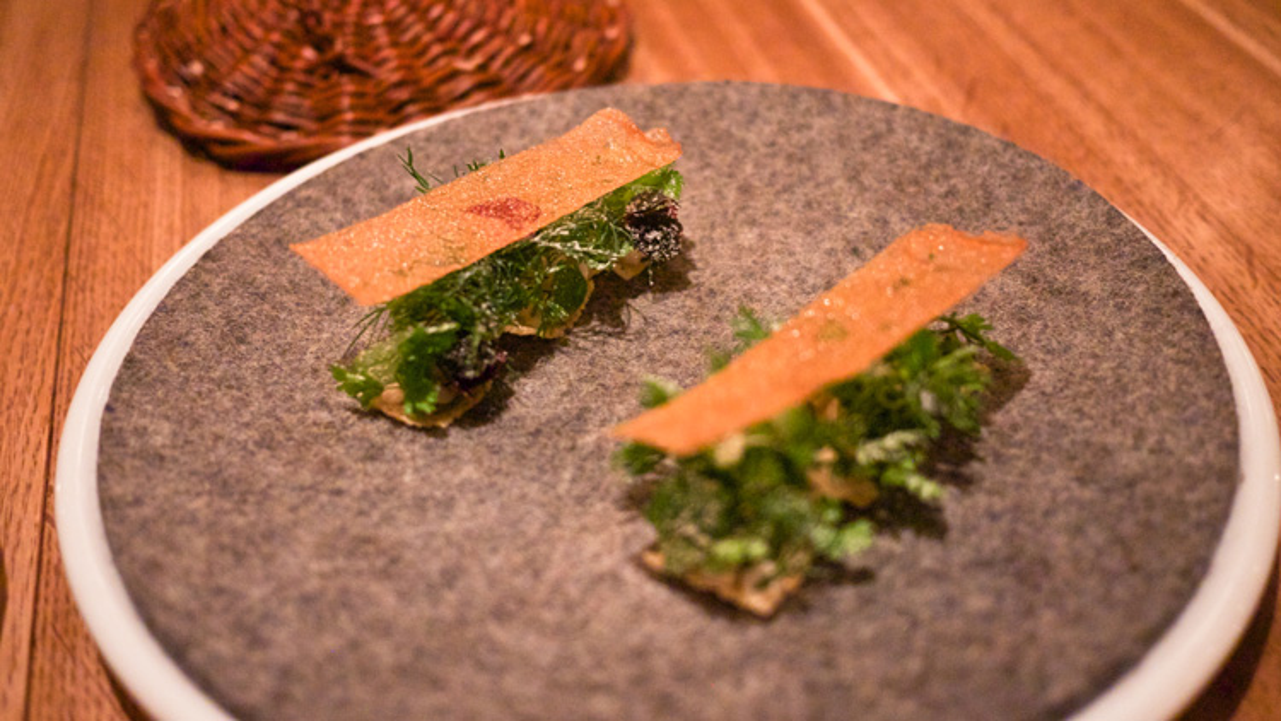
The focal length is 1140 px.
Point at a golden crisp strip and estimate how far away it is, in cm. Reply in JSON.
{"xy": [830, 335], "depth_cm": 21.1}
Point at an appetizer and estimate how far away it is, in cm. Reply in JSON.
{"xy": [815, 421], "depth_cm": 20.6}
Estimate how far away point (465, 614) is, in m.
0.191
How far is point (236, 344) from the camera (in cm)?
23.5
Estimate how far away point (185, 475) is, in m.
0.209
